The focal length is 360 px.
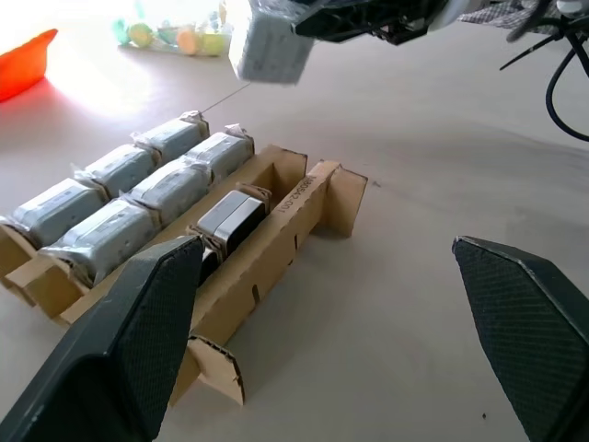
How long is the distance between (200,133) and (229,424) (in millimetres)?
200

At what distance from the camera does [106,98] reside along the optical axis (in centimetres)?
41.7

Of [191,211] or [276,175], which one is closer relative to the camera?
[191,211]

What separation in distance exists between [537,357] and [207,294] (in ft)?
0.454

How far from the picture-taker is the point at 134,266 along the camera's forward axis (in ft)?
0.246

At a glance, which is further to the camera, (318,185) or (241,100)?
(241,100)

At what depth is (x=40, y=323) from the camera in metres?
0.200

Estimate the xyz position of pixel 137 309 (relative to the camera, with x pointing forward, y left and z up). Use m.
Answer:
(0.063, 0.028, -0.015)

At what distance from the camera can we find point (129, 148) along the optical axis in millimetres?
245

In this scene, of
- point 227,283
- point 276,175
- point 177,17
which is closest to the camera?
point 227,283

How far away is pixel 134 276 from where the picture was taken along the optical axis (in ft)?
0.233

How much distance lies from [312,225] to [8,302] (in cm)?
18.9

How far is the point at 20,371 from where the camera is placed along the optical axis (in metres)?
0.179

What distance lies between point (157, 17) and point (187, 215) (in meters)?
0.417

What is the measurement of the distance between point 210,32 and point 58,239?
0.410 metres

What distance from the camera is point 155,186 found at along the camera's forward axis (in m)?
0.215

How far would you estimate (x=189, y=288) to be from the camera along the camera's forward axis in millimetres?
90

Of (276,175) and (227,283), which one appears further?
(276,175)

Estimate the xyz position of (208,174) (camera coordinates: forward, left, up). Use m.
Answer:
(0.232, 0.055, 0.031)

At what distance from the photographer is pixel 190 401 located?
0.544ft

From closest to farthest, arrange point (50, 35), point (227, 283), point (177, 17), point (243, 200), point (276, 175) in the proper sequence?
point (227, 283)
point (243, 200)
point (276, 175)
point (50, 35)
point (177, 17)

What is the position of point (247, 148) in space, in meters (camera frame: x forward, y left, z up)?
(0.258, 0.034, 0.053)

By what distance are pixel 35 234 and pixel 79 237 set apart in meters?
0.035
